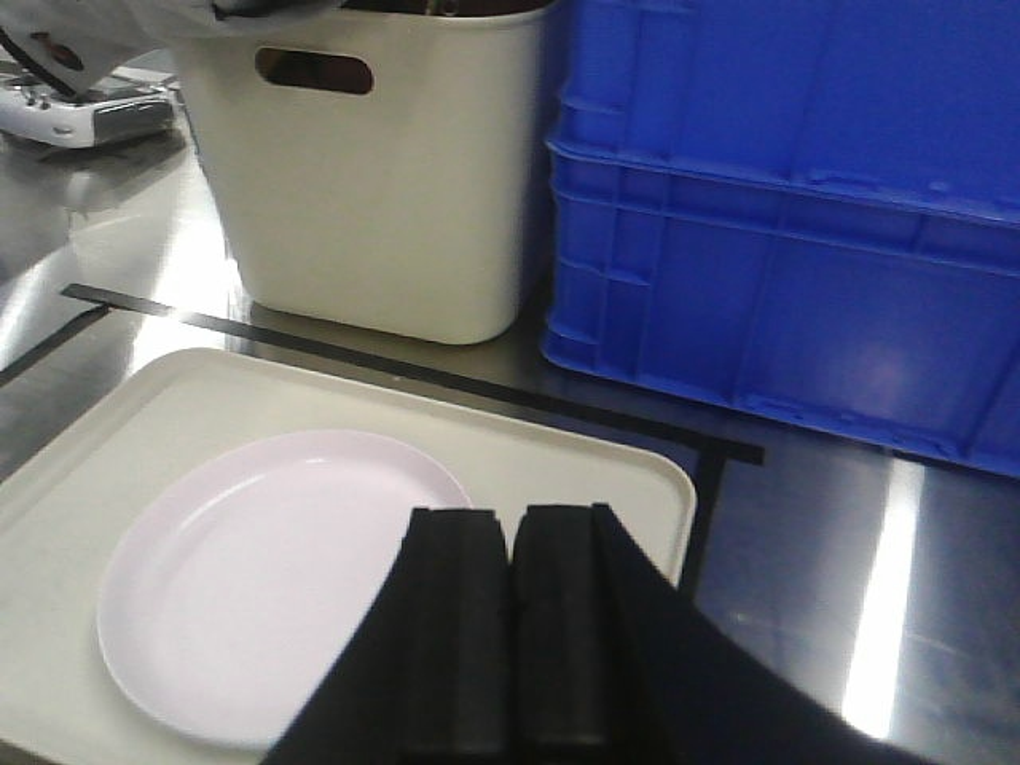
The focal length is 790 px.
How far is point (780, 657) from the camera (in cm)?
37.9
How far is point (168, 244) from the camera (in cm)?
69.7
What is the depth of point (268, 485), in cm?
44.9
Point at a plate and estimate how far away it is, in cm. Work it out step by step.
Location: (243, 580)
Opposite edges: (141, 709), (368, 433)
Size in the image = sqrt((368 - 141)**2 + (709 - 433)**2) = 357 px
Physical size ~ 17.7 cm
Distance = focal length * physical size / size in the image = 790 * 17.7 / 357 = 39.2 cm
